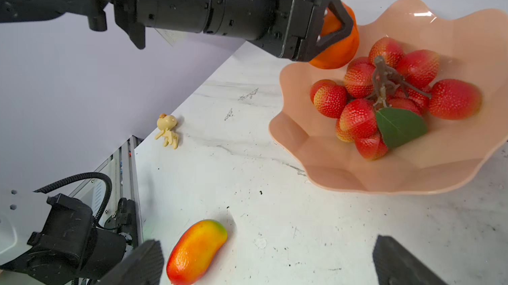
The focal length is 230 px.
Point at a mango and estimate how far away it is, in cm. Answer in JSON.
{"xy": [201, 241], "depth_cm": 27.9}
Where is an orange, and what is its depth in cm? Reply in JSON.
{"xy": [340, 53], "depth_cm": 26.1}
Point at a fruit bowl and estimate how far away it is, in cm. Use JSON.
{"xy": [438, 162], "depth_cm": 20.4}
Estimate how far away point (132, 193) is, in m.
0.471
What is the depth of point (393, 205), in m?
0.234
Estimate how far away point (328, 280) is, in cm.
22.7
